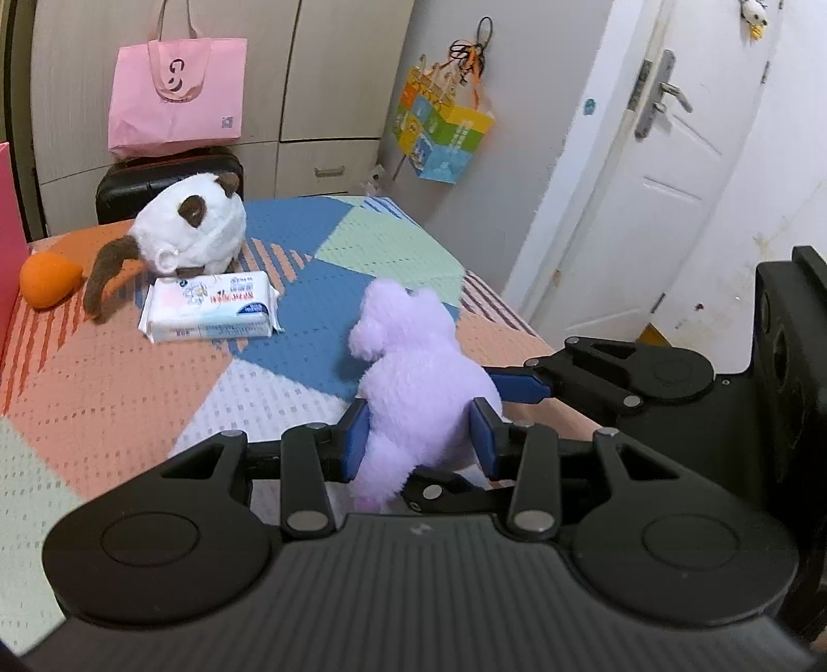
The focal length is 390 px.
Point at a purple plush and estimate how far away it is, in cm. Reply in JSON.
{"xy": [419, 383], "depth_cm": 15.5}
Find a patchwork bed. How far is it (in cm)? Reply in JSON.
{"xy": [129, 372], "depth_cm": 17.5}
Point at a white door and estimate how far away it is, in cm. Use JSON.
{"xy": [667, 171], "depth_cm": 80.8}
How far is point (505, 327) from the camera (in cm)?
29.7
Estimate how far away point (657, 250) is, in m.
1.058
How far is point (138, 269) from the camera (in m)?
0.240
